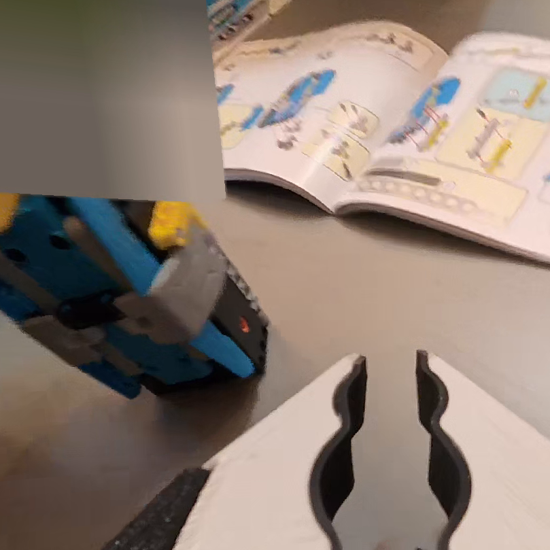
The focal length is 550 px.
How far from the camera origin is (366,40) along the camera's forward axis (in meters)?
0.36

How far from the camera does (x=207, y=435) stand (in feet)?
0.78

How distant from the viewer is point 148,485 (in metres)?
0.23

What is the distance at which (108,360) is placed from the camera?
231 mm

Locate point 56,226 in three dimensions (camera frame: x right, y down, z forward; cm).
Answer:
(-6.1, -1.0, 18.7)

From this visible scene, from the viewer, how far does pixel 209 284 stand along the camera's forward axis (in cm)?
21.2

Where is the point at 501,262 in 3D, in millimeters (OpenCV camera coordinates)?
(97, -5, 231)

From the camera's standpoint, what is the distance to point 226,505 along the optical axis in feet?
0.28

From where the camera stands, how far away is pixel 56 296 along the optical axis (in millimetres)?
208

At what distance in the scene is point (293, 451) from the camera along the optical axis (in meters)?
0.10

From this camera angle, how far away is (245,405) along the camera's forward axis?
23.9 centimetres
